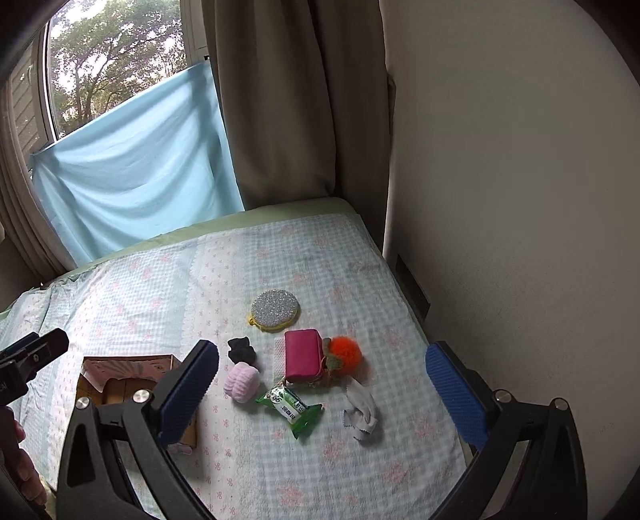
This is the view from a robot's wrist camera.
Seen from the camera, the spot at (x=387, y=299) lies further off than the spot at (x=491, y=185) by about 0.171 m.
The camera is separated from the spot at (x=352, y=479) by 0.295 m.
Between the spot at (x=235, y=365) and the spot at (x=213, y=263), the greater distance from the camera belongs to the spot at (x=213, y=263).
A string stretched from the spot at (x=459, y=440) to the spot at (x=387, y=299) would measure 0.345 m.
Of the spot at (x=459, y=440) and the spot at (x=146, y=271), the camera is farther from the spot at (x=146, y=271).
